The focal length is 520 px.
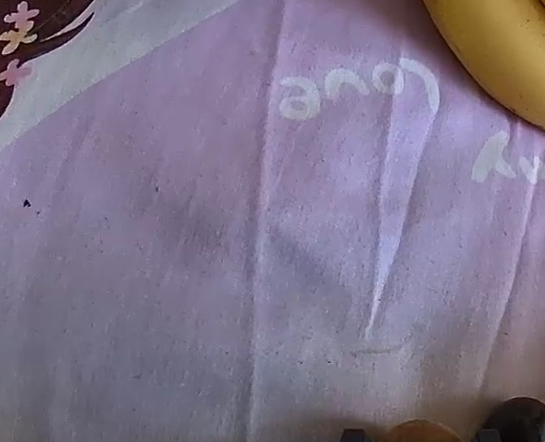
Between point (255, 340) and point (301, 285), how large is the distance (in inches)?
0.74

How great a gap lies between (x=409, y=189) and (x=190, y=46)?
0.265 feet

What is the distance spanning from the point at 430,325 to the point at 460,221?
0.036 metres

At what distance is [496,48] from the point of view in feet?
0.501

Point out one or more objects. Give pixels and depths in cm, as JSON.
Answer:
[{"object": "pink cartoon-print cloth", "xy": [164, 240], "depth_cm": 13.3}, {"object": "dark stemmed cherry", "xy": [532, 439], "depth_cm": 11.7}]

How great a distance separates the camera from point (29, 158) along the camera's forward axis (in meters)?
0.134

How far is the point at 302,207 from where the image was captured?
0.464 feet

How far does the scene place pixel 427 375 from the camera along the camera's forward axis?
0.439 feet

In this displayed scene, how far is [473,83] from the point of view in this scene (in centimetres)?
17.2

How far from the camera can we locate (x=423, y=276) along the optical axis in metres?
0.143

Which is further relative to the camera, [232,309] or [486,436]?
[232,309]

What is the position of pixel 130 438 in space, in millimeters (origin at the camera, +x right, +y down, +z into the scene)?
(-37, 50, 115)

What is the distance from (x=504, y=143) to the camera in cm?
16.8

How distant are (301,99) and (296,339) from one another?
0.070 meters

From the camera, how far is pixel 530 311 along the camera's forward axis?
14.6 centimetres

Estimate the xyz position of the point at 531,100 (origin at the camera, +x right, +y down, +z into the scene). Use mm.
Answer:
(88, -46, 162)

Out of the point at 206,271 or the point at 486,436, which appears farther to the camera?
the point at 206,271

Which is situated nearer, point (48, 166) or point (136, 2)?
point (48, 166)
